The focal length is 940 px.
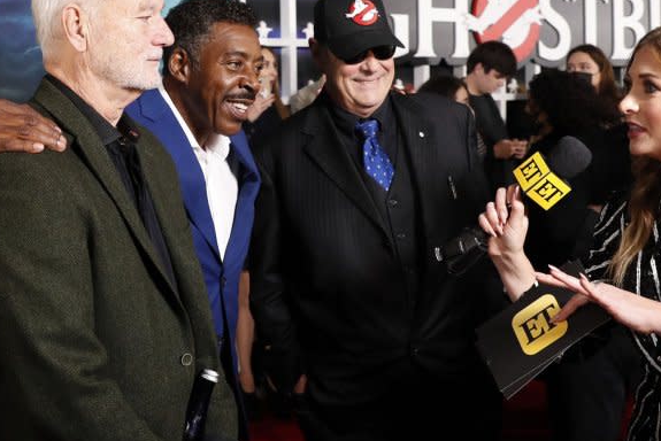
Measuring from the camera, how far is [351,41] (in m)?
2.40

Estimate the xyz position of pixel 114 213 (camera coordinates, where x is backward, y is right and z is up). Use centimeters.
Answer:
(-159, -36, 1)

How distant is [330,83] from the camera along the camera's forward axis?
2491 millimetres

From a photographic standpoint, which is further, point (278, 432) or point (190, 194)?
point (278, 432)

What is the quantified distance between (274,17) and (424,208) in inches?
155

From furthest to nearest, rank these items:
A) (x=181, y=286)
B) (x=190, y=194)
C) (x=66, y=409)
(x=190, y=194) > (x=181, y=286) > (x=66, y=409)

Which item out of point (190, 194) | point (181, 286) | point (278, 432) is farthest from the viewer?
point (278, 432)

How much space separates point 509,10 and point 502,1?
8cm

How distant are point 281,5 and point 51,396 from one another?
4.84 meters

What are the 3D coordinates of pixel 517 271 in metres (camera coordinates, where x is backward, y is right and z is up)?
(-2.05, 0.41, -0.11)

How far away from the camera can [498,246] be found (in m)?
2.04

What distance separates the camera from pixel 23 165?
1491 millimetres

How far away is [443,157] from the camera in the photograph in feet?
8.01

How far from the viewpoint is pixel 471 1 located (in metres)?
6.58

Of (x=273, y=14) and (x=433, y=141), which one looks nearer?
(x=433, y=141)

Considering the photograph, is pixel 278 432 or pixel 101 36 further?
pixel 278 432

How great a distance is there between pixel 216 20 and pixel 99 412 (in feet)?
4.37

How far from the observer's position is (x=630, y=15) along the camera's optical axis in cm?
723

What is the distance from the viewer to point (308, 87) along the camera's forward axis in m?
4.99

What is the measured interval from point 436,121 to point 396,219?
30 cm

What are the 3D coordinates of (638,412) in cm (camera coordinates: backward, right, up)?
(-186, 61, -38)

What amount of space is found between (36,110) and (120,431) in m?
0.57

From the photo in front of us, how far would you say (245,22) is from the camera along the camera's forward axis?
2.56 meters
